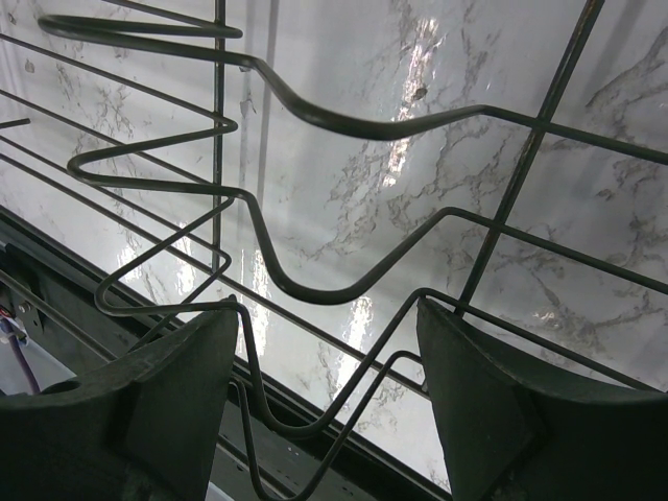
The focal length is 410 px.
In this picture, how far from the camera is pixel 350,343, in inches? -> Approximately 8 in
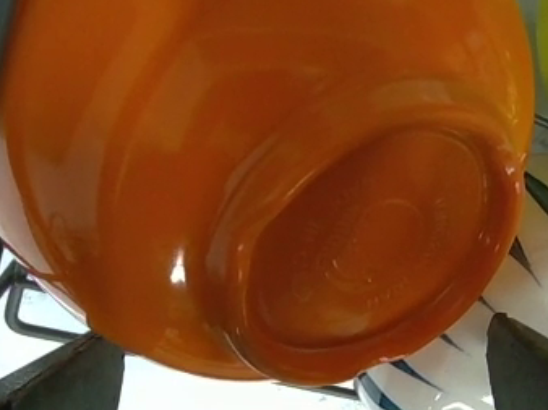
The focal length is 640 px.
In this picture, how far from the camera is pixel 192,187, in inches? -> Approximately 4 in
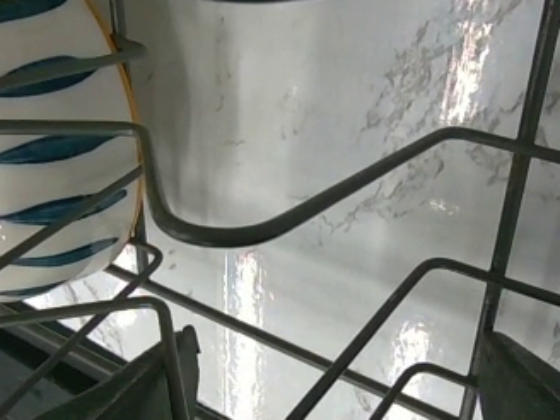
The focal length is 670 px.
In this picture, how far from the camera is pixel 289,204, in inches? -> Approximately 8 in
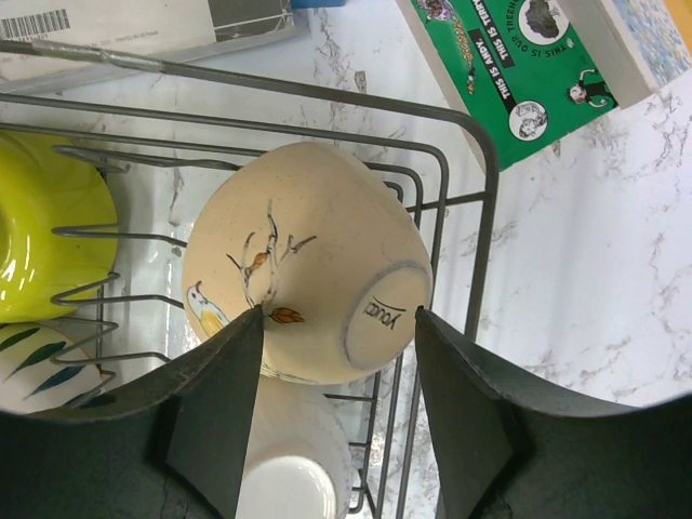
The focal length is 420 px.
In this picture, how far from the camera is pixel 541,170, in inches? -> Approximately 10 in
